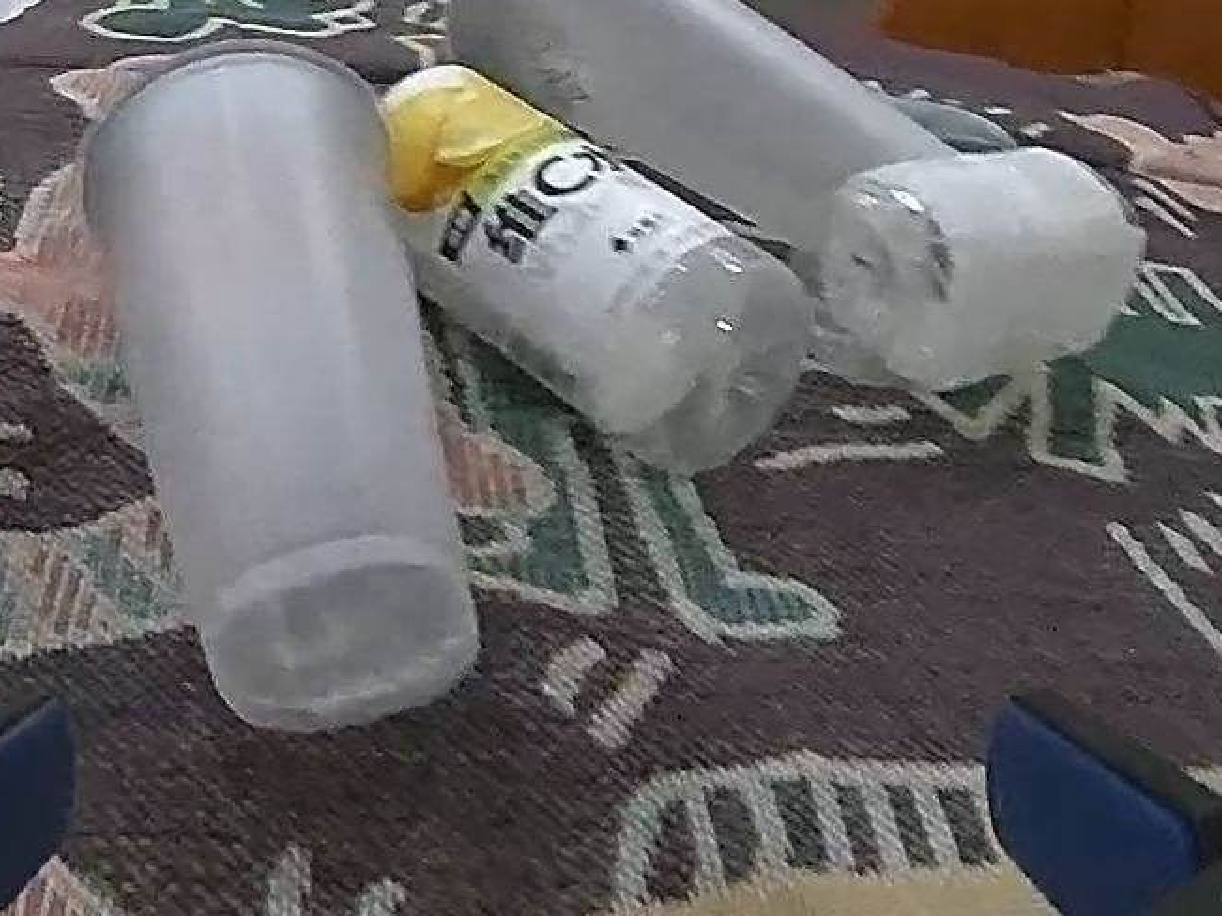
After rotating the image 360 degrees, is the white-wrapped bottle near column 669, row 329 on the right or left of the frosted cup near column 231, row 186?
A: right B: left
Answer: A
To stop the frosted cup from being pushed sideways into the white-wrapped bottle near column 669, row 329, which side of the frosted cup should a stopper go on, right or left, as the camera sees it?
A: left B: right
Answer: B
If y counts upward from the bottom of the image, does min(y of the white-wrapped bottle near column 669, row 329, y of the frosted cup) equal the y of the white-wrapped bottle near column 669, row 329?
A: yes B: no
Answer: A
